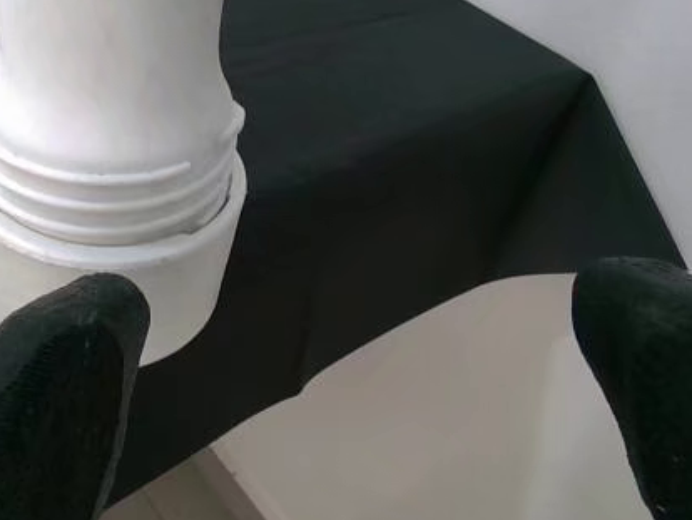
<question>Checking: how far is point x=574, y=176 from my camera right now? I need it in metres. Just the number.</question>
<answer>0.362</answer>
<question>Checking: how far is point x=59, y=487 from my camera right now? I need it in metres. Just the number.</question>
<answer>0.070</answer>
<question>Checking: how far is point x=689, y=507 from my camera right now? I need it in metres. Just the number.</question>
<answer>0.078</answer>
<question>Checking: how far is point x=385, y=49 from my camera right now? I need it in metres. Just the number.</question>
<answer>0.311</answer>
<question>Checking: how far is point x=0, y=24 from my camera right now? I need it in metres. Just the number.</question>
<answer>0.123</answer>
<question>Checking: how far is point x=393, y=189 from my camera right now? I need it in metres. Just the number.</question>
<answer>0.276</answer>
